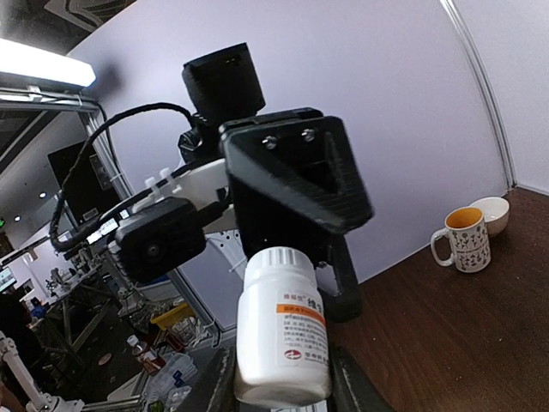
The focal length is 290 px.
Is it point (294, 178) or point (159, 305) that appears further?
point (159, 305)

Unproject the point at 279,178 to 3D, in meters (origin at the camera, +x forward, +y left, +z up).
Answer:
(0.122, 0.000, 0.011)

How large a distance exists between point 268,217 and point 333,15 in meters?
0.660

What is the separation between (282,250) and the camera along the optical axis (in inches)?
4.50

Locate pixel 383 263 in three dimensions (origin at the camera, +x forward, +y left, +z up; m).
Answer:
(0.762, -0.290, -0.164)

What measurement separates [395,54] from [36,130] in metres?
4.188

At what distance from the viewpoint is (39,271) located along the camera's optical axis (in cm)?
288.4

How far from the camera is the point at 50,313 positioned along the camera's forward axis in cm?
258.9

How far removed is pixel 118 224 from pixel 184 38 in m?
0.638

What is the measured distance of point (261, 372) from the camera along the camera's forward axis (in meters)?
0.072

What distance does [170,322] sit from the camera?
90.0 centimetres

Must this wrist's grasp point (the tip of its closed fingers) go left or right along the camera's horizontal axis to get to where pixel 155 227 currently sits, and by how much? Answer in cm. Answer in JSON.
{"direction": "left", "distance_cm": 6.6}

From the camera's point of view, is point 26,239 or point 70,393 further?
point 26,239

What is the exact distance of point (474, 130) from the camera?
0.690 meters

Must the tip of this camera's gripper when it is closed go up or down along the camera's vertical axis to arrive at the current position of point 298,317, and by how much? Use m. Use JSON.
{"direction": "up", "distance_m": 0.019}

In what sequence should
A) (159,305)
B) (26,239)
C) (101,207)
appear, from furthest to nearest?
(26,239) → (159,305) → (101,207)

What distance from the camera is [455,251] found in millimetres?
522

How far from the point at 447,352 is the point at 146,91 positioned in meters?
0.844

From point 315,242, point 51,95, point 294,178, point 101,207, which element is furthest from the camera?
point 101,207

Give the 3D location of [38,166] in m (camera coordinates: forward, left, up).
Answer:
(3.283, 3.580, 0.548)

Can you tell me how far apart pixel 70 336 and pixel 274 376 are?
3.931 m

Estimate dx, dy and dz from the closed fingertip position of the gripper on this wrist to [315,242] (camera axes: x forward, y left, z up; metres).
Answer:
(0.091, -0.022, 0.030)

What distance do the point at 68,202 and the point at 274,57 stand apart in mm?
672

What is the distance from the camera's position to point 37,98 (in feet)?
1.280

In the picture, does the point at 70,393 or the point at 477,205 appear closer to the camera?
the point at 477,205

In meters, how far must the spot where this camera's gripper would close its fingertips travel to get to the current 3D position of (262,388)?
0.021

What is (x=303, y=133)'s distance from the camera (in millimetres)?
148
